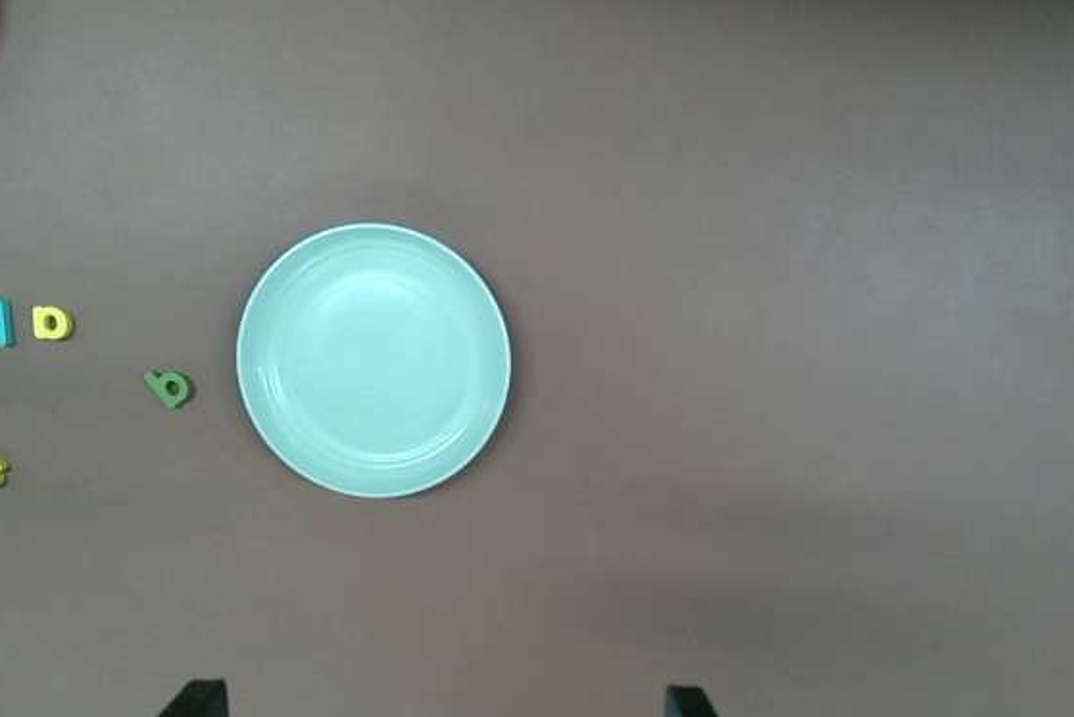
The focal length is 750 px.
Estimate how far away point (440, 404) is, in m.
0.564
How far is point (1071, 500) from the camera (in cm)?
58.6
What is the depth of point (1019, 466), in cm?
58.1
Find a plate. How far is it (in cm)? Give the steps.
Location: (371, 337)
Opposite edges: (250, 298), (496, 421)
Apparent span = sqrt((496 - 250)^2 + (421 - 298)^2) = 275 px
True span: about 19.8 cm
Depth = focal length * true span / apparent span = 750 * 19.8 / 275 = 54.0 cm
